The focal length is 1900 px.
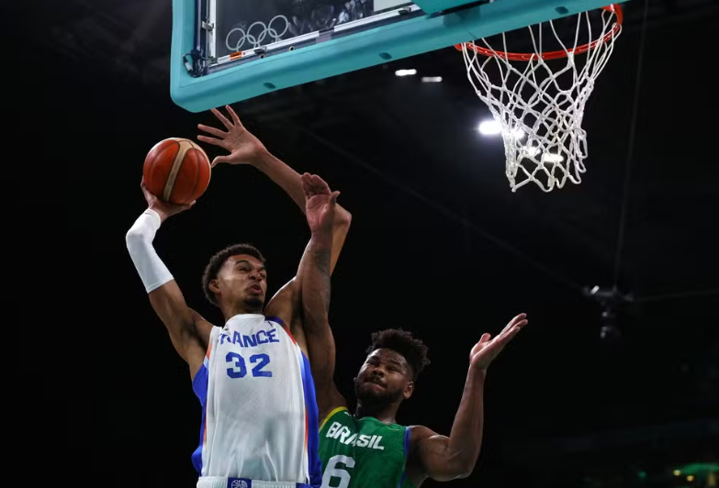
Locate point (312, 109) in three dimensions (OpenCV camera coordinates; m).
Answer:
(-0.40, -1.15, 16.23)

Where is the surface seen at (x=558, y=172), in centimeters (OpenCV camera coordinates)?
(188, -67, 1792)

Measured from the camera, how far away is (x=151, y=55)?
1502 cm

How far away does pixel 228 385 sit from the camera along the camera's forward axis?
612 centimetres

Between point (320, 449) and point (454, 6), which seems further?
point (320, 449)

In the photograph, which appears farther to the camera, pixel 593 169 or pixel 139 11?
pixel 593 169

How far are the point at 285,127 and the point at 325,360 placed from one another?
9.92 metres

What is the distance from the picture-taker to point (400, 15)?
20.6 feet

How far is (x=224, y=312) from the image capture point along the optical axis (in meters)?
6.76

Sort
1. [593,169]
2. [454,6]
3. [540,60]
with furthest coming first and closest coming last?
1. [593,169]
2. [540,60]
3. [454,6]

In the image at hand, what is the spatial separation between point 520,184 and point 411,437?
1.20 meters

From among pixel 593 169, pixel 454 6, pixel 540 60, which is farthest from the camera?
pixel 593 169

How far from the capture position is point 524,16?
5.80 m

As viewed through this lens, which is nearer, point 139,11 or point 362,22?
point 362,22

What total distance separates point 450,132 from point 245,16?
33.6 feet

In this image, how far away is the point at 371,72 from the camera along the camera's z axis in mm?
15500

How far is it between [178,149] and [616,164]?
11.0 metres

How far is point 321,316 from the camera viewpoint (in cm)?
662

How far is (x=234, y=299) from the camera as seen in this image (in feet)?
21.9

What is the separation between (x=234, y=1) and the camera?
7187 mm

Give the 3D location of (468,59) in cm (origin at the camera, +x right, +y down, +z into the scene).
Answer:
(46, -78, 799)

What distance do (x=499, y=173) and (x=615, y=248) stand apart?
2.06 metres

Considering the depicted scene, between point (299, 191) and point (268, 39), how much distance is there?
82cm
